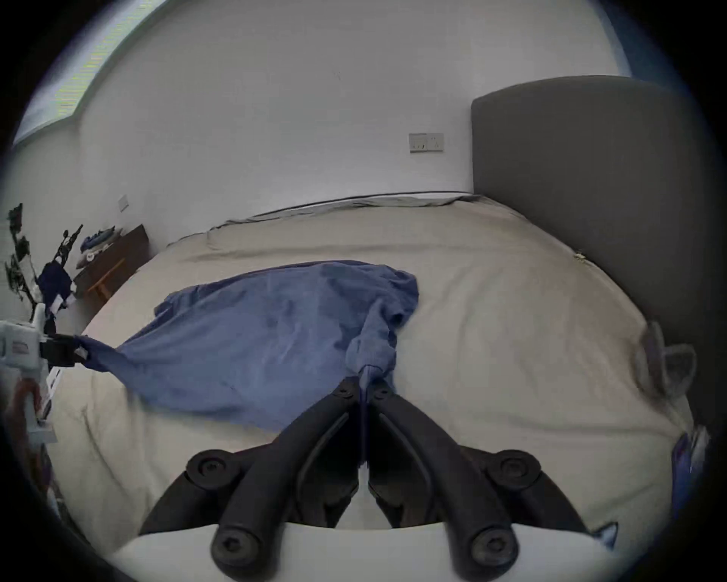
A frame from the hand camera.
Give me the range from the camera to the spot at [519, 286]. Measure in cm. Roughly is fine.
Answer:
33 centimetres or so.
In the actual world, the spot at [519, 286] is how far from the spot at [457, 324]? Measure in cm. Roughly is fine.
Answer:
Approximately 17 centimetres.
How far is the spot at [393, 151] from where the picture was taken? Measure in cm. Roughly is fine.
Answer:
92 centimetres from the camera.
